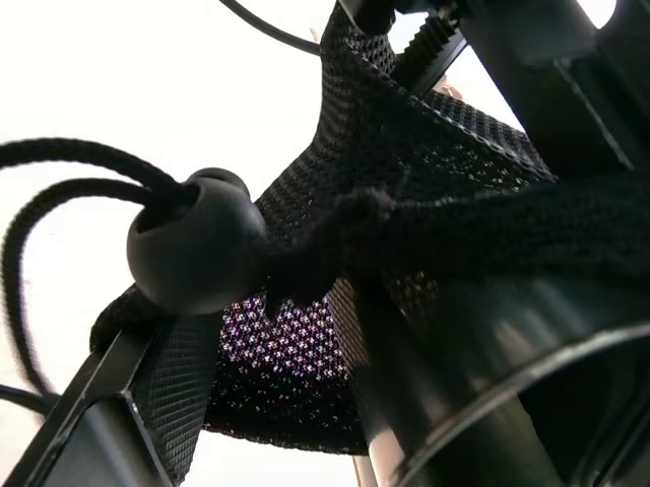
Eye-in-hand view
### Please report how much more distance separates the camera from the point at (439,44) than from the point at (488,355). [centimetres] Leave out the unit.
5.8

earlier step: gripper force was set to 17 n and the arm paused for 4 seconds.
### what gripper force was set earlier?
the gripper force was set to 17 n.

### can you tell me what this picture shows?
it's a close-up of black mesh fabric with a dark round bead on a looped cord, surrounded by black gripper parts against a bright white background.

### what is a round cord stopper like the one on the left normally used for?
it's normally used to hold a drawstring at the length you want so a bag or hood stays cinched.

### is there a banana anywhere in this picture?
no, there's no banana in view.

